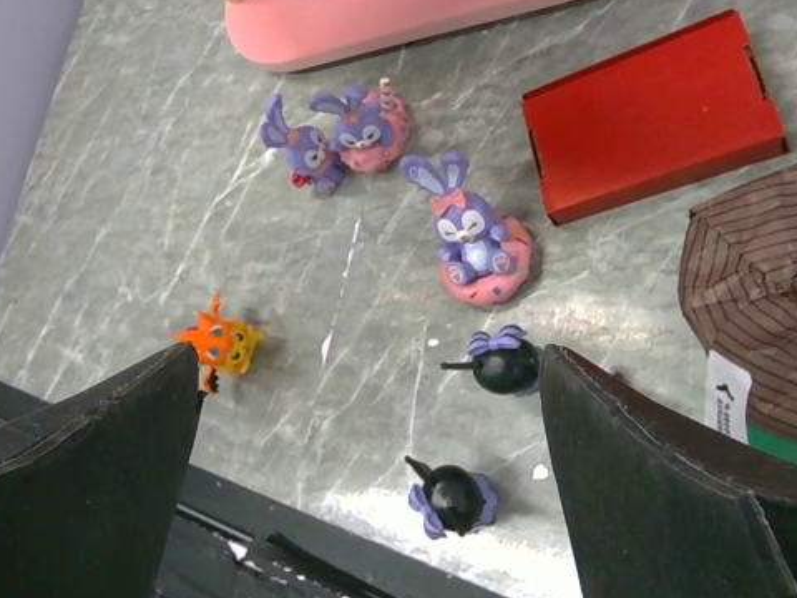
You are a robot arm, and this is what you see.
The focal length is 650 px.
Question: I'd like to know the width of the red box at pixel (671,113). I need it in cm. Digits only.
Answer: 8.5

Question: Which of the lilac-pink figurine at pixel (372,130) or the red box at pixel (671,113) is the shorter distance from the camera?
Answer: red box

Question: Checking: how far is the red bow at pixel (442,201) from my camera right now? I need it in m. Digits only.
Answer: 0.388

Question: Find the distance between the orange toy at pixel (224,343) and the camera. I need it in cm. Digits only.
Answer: 46.1

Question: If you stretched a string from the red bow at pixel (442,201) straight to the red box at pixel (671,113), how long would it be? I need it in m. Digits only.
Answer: 0.136

